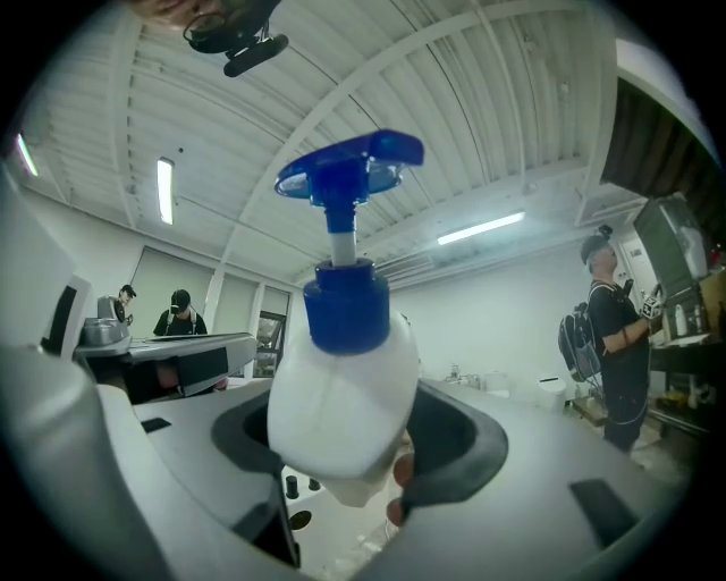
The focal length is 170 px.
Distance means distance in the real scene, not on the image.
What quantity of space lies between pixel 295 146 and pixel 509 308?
3.671 meters

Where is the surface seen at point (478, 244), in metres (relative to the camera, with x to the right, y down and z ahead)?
(2.129, -0.866, 2.686)

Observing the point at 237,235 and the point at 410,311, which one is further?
the point at 410,311

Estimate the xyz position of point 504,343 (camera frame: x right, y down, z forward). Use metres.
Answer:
(2.400, 0.853, 2.304)

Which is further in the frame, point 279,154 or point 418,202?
point 418,202

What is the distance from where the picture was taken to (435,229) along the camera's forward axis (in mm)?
2445

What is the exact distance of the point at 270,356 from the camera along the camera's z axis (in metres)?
3.611

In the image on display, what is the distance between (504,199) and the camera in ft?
5.543

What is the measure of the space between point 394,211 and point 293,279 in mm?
2902

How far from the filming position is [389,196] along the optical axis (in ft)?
6.354

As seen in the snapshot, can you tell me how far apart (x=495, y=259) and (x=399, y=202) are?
6.187 feet

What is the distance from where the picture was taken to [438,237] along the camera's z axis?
2.102 metres

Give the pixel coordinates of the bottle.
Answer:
(340,414)

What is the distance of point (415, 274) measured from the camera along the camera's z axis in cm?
328.5

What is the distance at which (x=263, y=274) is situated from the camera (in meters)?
3.520

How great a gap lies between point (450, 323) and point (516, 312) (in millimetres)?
1192

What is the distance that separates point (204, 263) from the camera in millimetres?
2692

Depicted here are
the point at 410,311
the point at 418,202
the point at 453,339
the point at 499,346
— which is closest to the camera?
the point at 418,202
